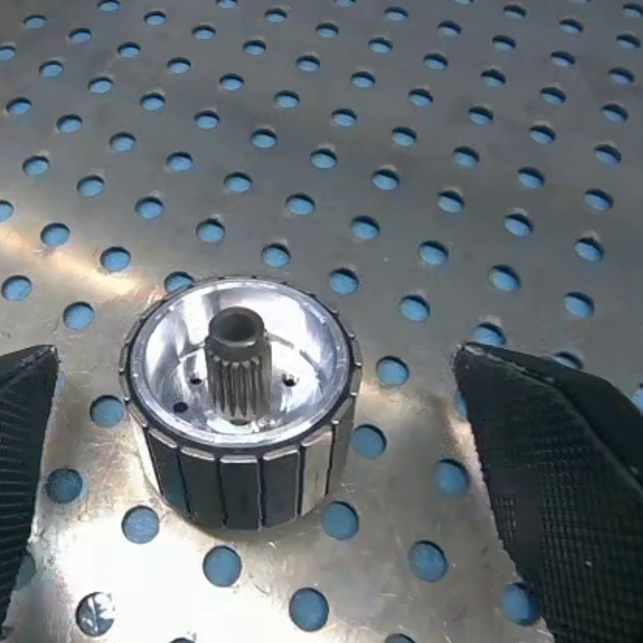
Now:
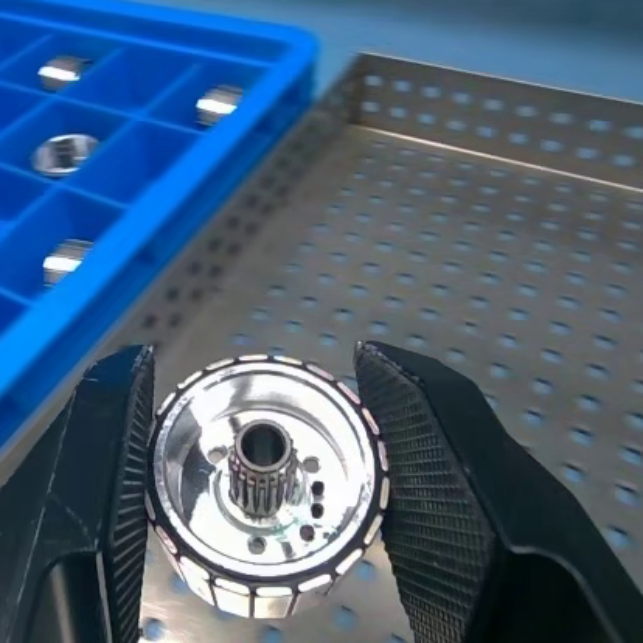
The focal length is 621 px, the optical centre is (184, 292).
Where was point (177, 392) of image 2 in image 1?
moved
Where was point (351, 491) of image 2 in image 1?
moved
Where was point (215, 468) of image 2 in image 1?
moved
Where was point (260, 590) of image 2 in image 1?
moved
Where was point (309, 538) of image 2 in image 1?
moved
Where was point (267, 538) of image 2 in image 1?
moved
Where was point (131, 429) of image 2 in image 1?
on the gripper
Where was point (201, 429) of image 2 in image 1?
moved
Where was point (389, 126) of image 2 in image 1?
out of view
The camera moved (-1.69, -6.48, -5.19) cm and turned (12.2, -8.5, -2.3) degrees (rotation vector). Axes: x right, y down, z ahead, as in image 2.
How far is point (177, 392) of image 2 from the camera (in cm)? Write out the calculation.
Same point in image 1: it moved, so can't triangulate
Estimated depth ≈ 9.8 cm
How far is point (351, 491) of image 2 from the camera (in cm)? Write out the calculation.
Same point in image 1: it moved, so can't triangulate
Estimated depth ≈ 8.7 cm
